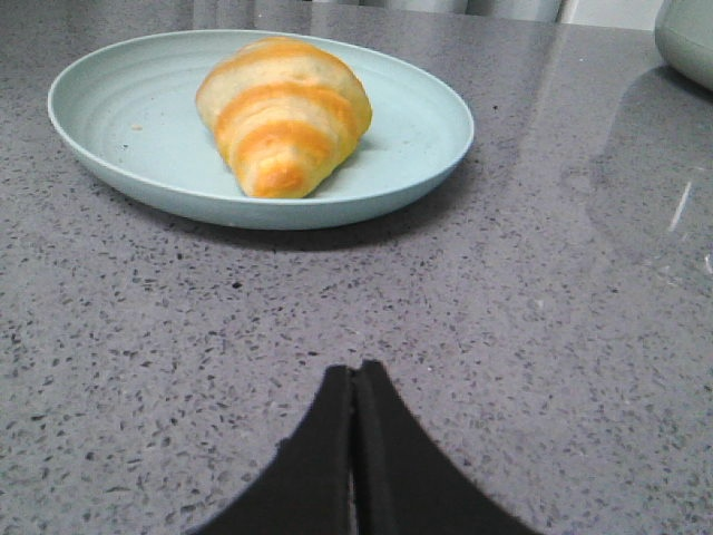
**Question:** Width across the bread at (284,115), please. Round it.
**Answer:** 0.07 metres

**Question:** Tell me the distance from the viewpoint to the pale blue-green plate at (124,100). Round it.
**Answer:** 0.29 metres

**Question:** how far is the bread at (284,115) from the pale blue-green plate at (124,100) in real life
Round it.
**Answer:** 0.11 metres

